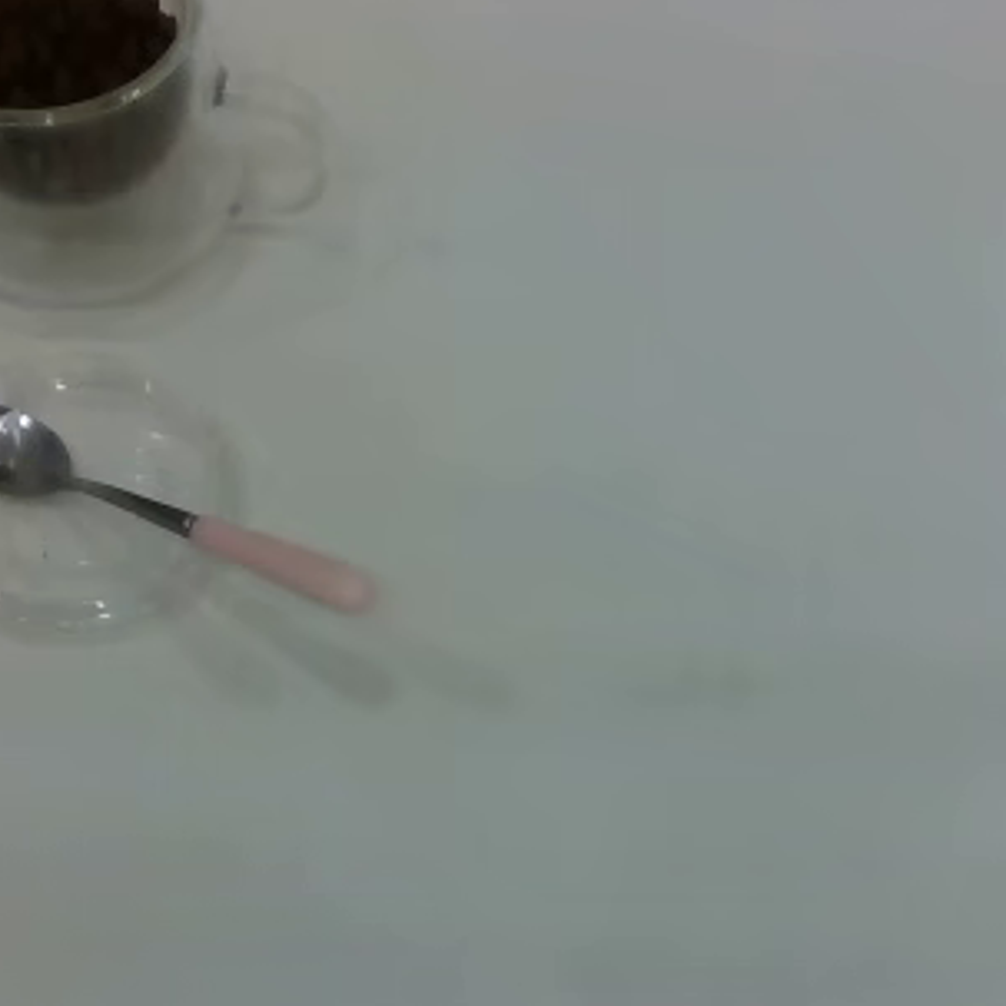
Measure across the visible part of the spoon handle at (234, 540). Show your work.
True size ≈ 8.6 cm
Edge pixels: (95, 481), (372, 600)
Size in pixels = √((372 − 95)² + (600 − 481)²) = 301 px
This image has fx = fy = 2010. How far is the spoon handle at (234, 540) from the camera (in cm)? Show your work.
Distance from the camera = focal length × true size ÷ size in pixels = 2010 × 8.6 ÷ 301 = 57.4 cm
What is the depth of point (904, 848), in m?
0.521
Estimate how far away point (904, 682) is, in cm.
54.4
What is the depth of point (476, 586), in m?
0.552
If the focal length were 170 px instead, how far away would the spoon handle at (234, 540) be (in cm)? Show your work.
Distance from the camera = focal length × true size ÷ size in pixels = 170 × 8.6 ÷ 301 = 4.9 cm
